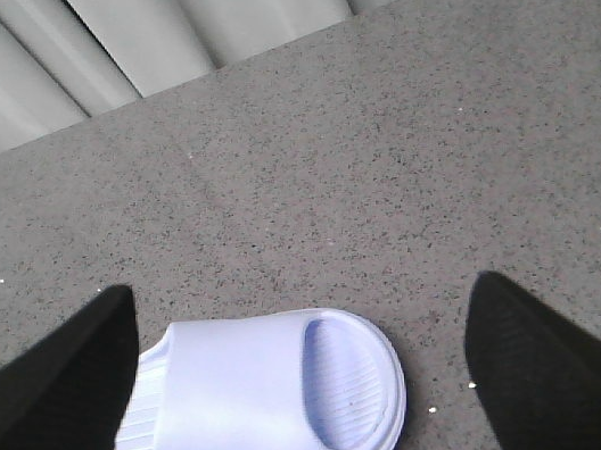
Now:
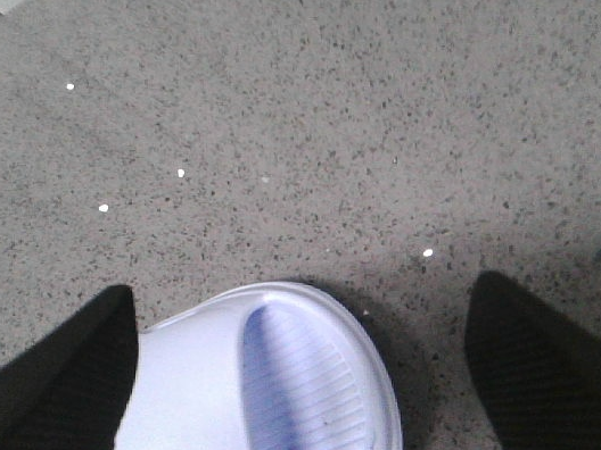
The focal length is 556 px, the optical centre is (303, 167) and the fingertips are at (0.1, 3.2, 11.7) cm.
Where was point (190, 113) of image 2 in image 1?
[282, 189]
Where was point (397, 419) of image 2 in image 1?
[403, 405]
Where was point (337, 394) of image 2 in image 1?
[363, 384]
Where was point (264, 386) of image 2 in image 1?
[310, 377]
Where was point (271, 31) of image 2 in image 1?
[353, 144]
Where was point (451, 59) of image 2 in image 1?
[480, 186]
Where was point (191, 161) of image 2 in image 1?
[277, 223]
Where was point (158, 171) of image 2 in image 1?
[250, 225]
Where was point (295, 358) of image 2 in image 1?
[336, 360]
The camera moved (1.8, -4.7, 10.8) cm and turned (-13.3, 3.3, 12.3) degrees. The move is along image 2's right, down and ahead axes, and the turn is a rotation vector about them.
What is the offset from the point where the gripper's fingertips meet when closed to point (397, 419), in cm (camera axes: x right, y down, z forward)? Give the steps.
In image 1: (403, 405)
Lens distortion: small
Without the rotation = (403, 405) rotated by (13.3, -3.3, -12.3) degrees = (397, 242)
Shift in y = 242 - 419 = -177 px
Pixels from centre = 242 - 167 = 75 px
Depth = (focal length * move down - pixels from centre * move ahead) / shift = (556 * (-4.7) - 75 * 10.8) / (-177) = (-2613.2 - 810) / (-177) = -3423.2 / (-177) = 19.3 cm
Right of the camera = (x - centre x) * depth / focal length = (397 - 303) * 19.3 / 556 = 3.3 cm
Down from the camera = (y - centre y) * depth / focal length = (419 - 167) * 19.3 / 556 = 8.7 cm
Offset = (right, down, depth) - fingertips = (3.3, 8.7, 19.3) - (0.1, 3.2, 11.7) = (3.2, 5.5, 7.6) cm
Is that point where the fingertips would close? no
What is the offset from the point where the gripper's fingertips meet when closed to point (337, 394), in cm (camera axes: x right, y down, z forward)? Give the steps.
In image 1: (363, 384)
Lens distortion: small
Without the rotation = (363, 384) rotated by (13.3, -3.3, -12.3) degrees = (357, 232)
Shift in y = 232 - 394 = -162 px
Pixels from centre = 232 - 167 = 65 px
Depth = (focal length * move down - pixels from centre * move ahead) / shift = (556 * (-4.7) - 65 * 10.8) / (-162) = (-2613.2 - 702) / (-162) = -3315.2 / (-162) = 20.5 cm
Right of the camera = (x - centre x) * depth / focal length = (337 - 303) * 20.5 / 556 = 1.3 cm
Down from the camera = (y - centre y) * depth / focal length = (394 - 167) * 20.5 / 556 = 8.4 cm
Offset = (right, down, depth) - fingertips = (1.3, 8.4, 20.5) - (0.1, 3.2, 11.7) = (1.2, 5.2, 8.8) cm
Is that point where the fingertips would close? no
